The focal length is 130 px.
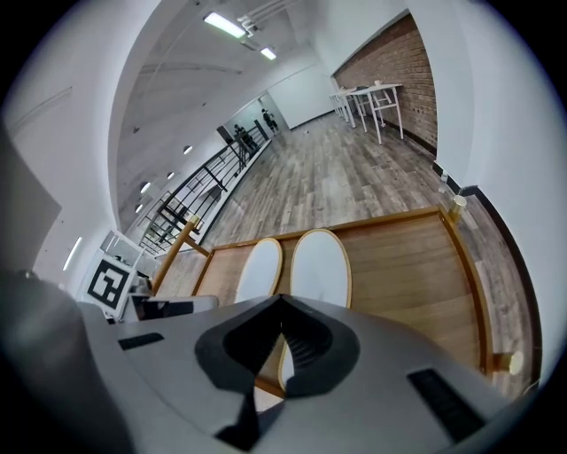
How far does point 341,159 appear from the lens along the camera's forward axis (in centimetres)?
169.9

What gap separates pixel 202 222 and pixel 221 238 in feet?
4.274

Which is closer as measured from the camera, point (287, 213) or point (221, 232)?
point (287, 213)

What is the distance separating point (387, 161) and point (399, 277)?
1698 mm

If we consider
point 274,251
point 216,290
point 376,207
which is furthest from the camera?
point 376,207

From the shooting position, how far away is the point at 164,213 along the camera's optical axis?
219.4 centimetres

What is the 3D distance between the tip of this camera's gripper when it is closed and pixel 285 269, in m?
0.163

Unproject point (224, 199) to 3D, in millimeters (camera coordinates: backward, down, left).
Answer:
(-3123, -782, 1395)

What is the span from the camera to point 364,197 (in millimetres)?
1095

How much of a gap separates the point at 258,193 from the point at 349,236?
2.332 metres

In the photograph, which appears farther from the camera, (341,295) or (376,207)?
(376,207)

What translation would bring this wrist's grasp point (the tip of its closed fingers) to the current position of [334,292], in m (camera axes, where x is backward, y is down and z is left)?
(-0.065, 0.032, -0.082)

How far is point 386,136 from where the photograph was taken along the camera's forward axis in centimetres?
148.0

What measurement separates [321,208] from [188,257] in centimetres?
274.8

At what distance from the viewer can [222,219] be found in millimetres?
2569

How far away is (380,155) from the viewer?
131.5 centimetres

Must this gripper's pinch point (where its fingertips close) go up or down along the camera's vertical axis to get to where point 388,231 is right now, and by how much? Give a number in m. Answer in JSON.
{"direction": "up", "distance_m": 0.053}

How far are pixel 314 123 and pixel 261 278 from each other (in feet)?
19.446

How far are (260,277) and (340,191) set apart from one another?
1.340m

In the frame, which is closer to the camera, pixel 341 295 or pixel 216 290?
pixel 341 295

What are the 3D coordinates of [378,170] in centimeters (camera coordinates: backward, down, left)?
(-118.6, -65.6, -104.9)

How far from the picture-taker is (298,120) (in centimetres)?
476.1

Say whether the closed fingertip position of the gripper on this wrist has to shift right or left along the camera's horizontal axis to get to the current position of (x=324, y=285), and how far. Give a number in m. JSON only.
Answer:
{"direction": "right", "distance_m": 0.071}

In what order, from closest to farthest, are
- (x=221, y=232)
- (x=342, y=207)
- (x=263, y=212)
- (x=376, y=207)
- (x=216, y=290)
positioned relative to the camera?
(x=216, y=290), (x=376, y=207), (x=342, y=207), (x=263, y=212), (x=221, y=232)

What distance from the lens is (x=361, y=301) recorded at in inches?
6.57

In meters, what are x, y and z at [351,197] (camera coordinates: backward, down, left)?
(-1.181, -0.329, -0.671)

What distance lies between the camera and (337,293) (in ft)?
0.554
